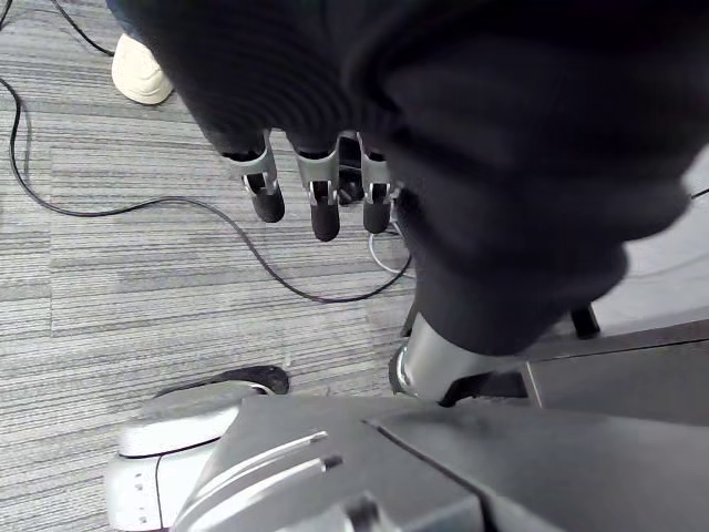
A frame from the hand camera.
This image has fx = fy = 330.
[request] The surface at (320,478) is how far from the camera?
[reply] Approx. 8.1 cm
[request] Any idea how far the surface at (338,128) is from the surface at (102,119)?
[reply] Approx. 71.4 cm
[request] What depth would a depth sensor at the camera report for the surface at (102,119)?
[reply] Approx. 56.3 cm
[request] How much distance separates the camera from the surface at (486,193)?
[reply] Approx. 4.9 cm
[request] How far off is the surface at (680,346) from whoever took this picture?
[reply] Approx. 28.1 cm
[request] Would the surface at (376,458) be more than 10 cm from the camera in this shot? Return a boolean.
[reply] False
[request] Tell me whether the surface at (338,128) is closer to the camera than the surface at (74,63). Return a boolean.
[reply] True
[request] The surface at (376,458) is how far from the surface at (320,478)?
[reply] Approx. 1.5 cm
